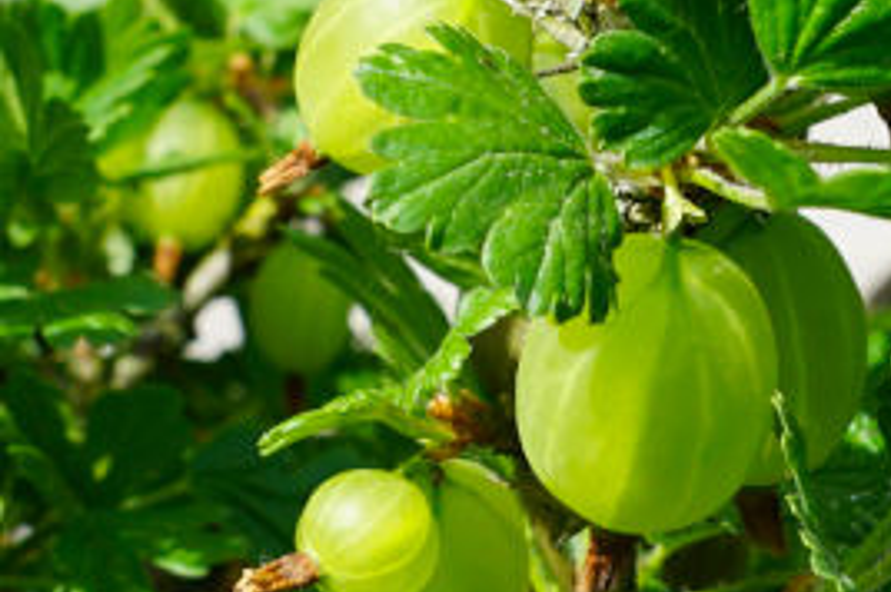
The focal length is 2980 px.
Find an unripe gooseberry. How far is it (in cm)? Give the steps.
Location: (649, 390)
Edge pixels: (586, 520), (719, 251)
Span in pixels = √((719 - 586)² + (520 - 251)²) = 300 px
Real span ≈ 2.1 cm
Distance from the camera = focal length · real span / span in pixels = 2980 · 2.1 / 300 = 20.9 cm
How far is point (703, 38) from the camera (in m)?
0.216
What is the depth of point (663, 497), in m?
0.215
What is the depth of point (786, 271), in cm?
23.5
